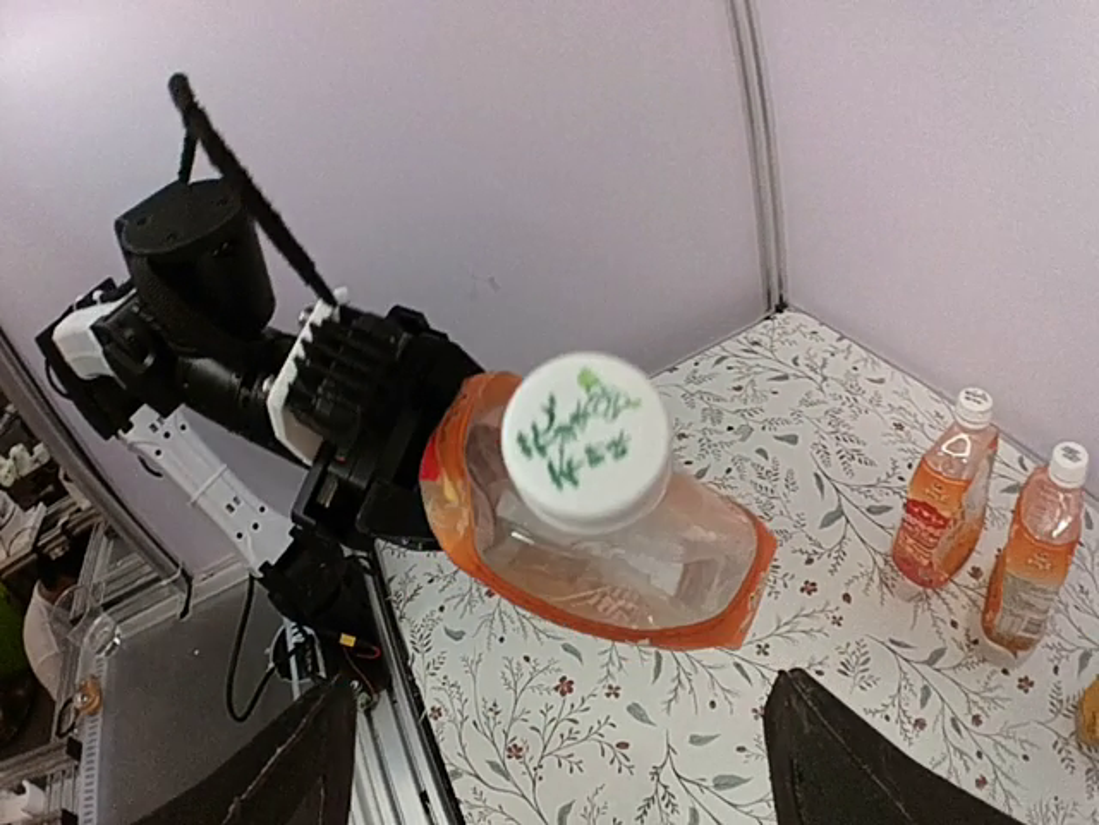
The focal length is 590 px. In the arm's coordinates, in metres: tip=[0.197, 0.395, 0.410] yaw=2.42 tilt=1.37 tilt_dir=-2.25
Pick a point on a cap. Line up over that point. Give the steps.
Cap: pixel (586, 439)
Spot straight below the gripper: below the picture
Gap right in the picture ≈ 0.011 m
Gap up in the picture ≈ 0.055 m
Picture right, in the arm's axes = (cos(yaw), sin(yaw)) = (cos(2.42), sin(2.42)) = (-0.751, 0.661)
Picture up, in the arm's axes = (-sin(yaw), cos(yaw)) = (-0.661, -0.751)
Move = gap right · picture right + gap up · picture up = 0.011 · (-0.751, 0.661) + 0.055 · (-0.661, -0.751) = (-0.045, -0.034) m
New position = tip + move = (0.197, 0.395) + (-0.045, -0.034) = (0.152, 0.361) m
Distance to move = √((-0.045)² + (-0.034)²) = 0.056 m
Already lined up (within 0.02 m)? 0.056 ≥ 0.02, so no
